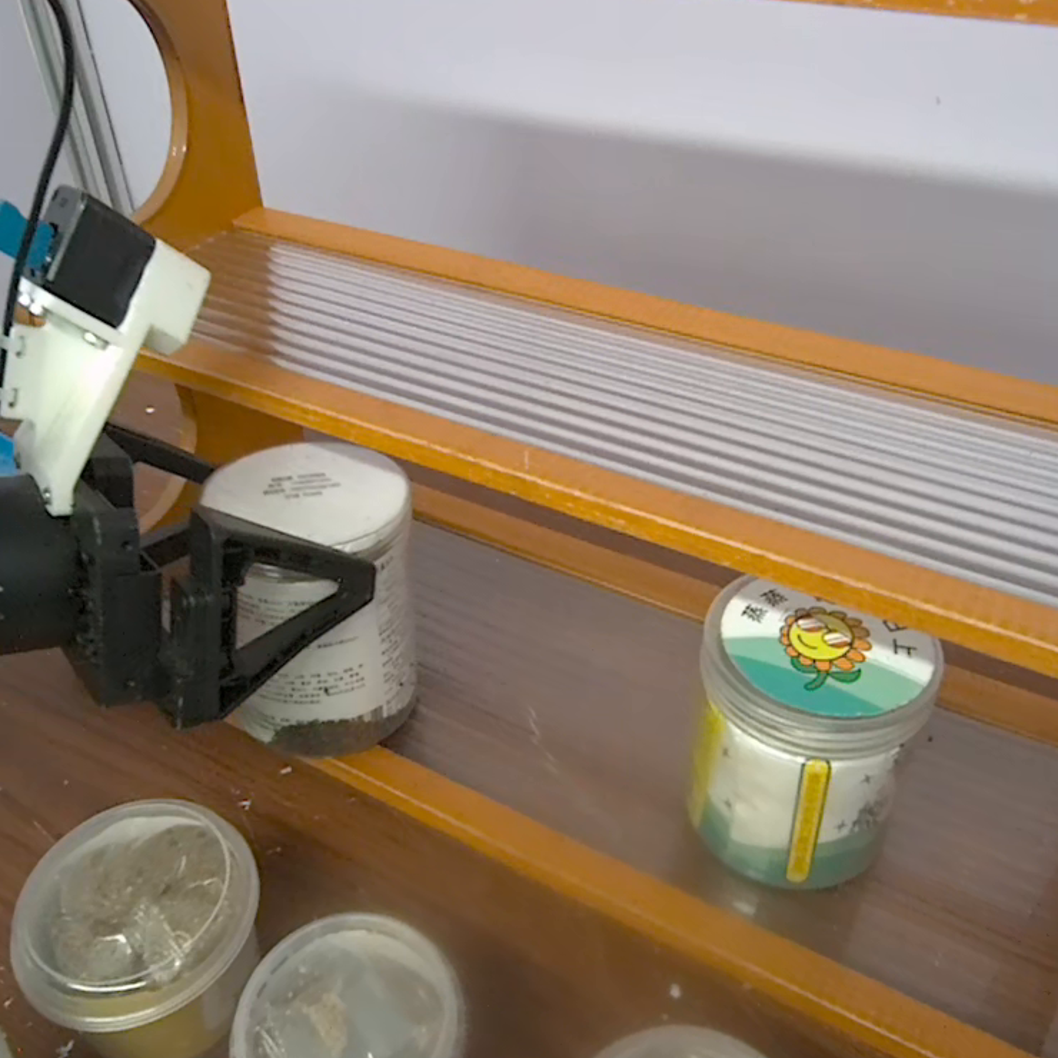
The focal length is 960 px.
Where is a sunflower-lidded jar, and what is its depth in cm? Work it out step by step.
Position in the image: (807, 744)
Endpoints: (701, 712), (896, 776)
Size in pixels = sqrt((896 - 701)**2 + (776 - 712)**2) = 205 px
Physical size ~ 7.1 cm
Depth = focal length * physical size / size in pixels = 960 * 7.1 / 205 = 33.2 cm
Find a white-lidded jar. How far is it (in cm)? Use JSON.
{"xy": [312, 505], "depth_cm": 40.0}
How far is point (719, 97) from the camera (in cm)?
52.5
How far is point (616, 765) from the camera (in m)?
0.45
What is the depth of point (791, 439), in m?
0.36
